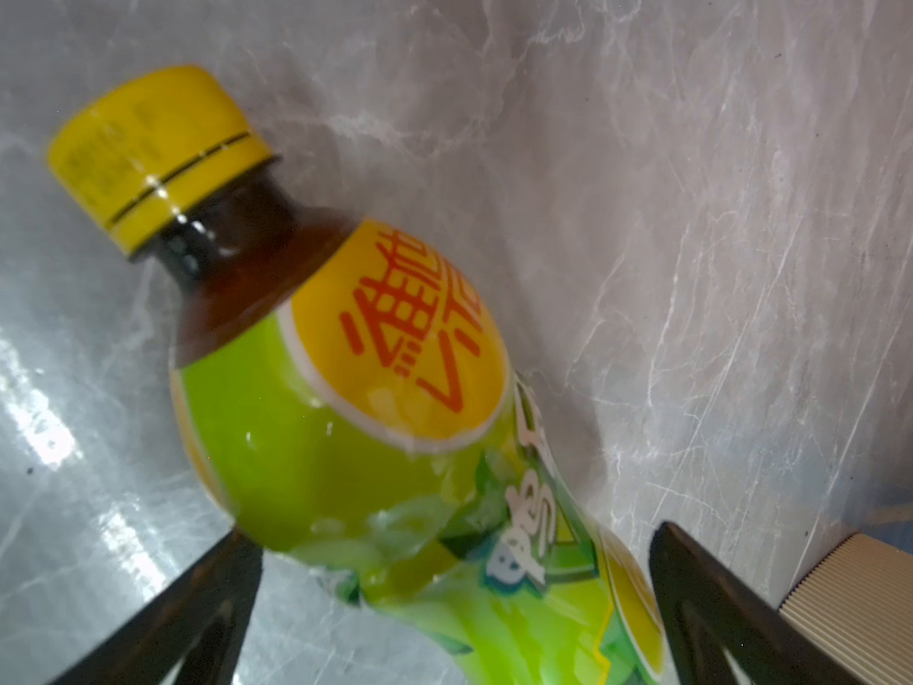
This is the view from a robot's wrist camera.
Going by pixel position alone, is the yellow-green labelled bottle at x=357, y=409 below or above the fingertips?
In the image, the yellow-green labelled bottle at x=357, y=409 is above the fingertips.
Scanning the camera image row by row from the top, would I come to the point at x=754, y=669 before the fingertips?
No.
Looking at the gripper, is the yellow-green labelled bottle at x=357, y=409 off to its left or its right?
My answer: left.
